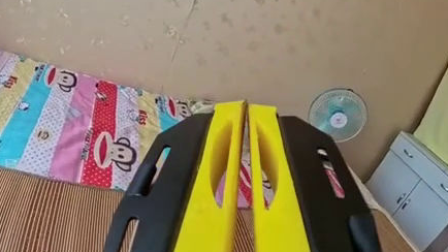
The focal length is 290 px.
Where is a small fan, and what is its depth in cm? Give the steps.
Location: (340, 113)
Opposite edges: (317, 97), (362, 127)
Apparent size = sqrt((362 - 317)^2 + (127 - 97)^2) = 54 px
Physical size ≈ 40.0 cm
Distance = focal length * physical size / apparent size = 290 * 40.0 / 54 = 214.8 cm
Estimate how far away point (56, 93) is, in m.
1.363
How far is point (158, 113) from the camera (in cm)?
168.8
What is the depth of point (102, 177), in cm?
106.6
